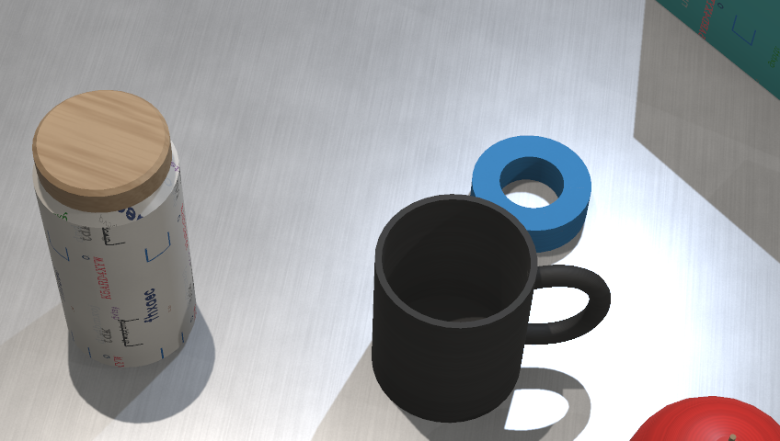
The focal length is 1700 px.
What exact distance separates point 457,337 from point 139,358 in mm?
157

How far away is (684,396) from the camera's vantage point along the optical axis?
79.3 centimetres

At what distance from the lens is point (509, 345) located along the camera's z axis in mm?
745

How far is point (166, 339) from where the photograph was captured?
0.780 metres

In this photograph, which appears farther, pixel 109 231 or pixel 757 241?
pixel 757 241

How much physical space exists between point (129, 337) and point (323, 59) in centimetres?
21.6

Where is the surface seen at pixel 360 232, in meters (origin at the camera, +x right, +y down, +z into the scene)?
(-0.015, 0.006, 0.843)

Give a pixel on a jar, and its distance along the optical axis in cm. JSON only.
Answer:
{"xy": [116, 226], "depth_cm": 69.8}

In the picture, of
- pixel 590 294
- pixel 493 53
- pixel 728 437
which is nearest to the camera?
pixel 728 437

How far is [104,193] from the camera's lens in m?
0.684

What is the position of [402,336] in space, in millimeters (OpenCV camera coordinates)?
(5, 50, 736)

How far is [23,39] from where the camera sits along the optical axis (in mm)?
912

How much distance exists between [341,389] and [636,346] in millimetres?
142

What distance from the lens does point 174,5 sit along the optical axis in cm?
93.0

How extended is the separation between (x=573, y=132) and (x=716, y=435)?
0.234 m

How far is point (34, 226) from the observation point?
0.840m

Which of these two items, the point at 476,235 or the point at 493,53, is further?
the point at 493,53

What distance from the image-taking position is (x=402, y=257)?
0.776 m
